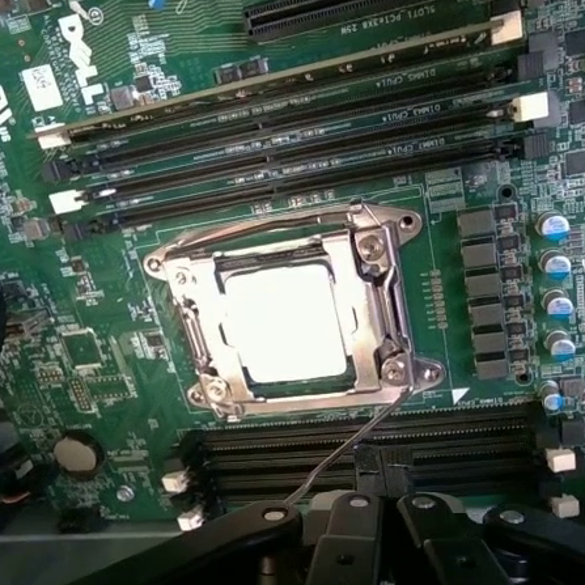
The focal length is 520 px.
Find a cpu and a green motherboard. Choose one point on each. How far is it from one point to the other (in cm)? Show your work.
Cpu: pixel (284, 323), depth ≈ 18.5 cm
Green motherboard: pixel (93, 344), depth ≈ 21.2 cm
Difference in the image plane ≈ 8.3 cm
Depth difference = 21.2 - 18.5 = 2.7 cm
Straight-line distance = √(difference in the image plane² + depth difference²) = √(8.3² + 2.7²) = 8.7 cm
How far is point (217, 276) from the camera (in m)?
0.18
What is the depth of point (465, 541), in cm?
8.8
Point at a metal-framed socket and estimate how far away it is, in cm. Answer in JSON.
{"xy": [386, 305], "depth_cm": 17.7}
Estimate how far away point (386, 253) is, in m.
0.17
